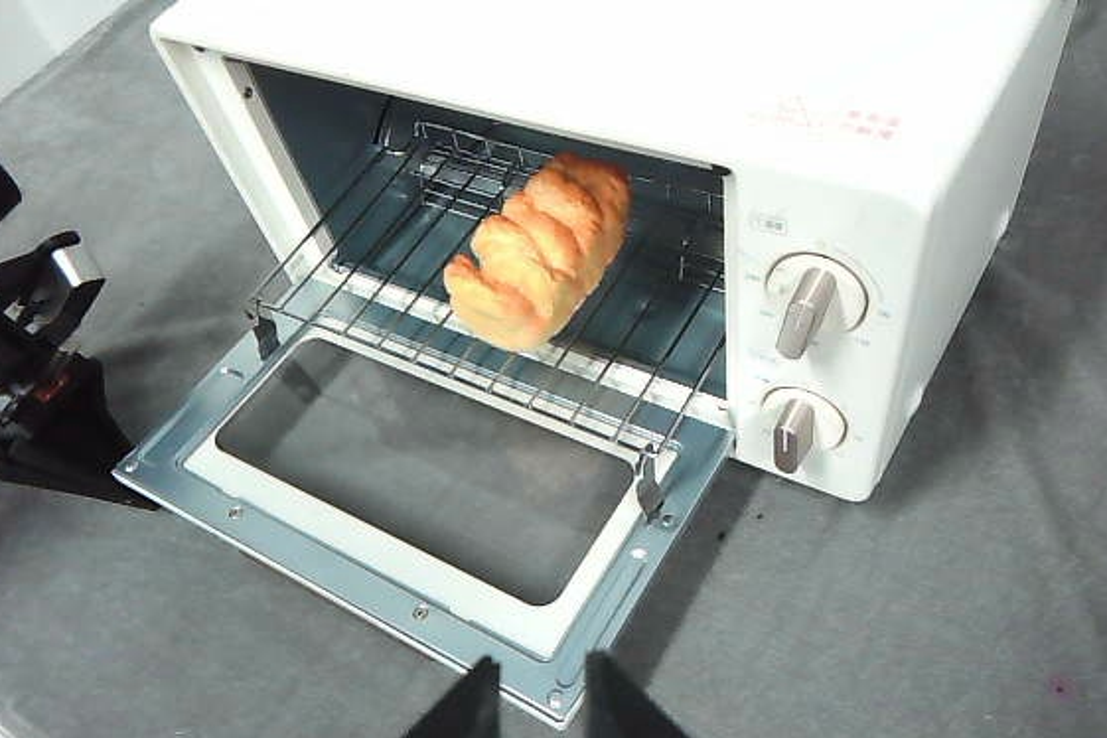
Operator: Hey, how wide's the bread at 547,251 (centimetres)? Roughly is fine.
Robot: 6 centimetres.
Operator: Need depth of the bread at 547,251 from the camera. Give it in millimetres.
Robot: 406 millimetres.
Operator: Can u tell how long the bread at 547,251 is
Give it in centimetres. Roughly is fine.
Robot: 11 centimetres.
